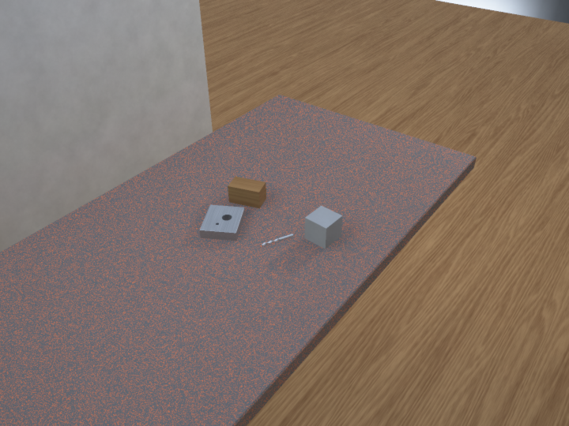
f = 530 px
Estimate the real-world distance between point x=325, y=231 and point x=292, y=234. 7.3 cm
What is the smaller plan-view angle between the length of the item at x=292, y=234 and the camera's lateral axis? 26°
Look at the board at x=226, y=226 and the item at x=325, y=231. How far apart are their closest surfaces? 11.4 cm
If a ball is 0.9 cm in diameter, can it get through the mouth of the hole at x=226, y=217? yes
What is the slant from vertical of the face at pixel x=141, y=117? 0°
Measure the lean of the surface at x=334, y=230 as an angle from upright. 0°
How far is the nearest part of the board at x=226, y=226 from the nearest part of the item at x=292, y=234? 4.4 cm
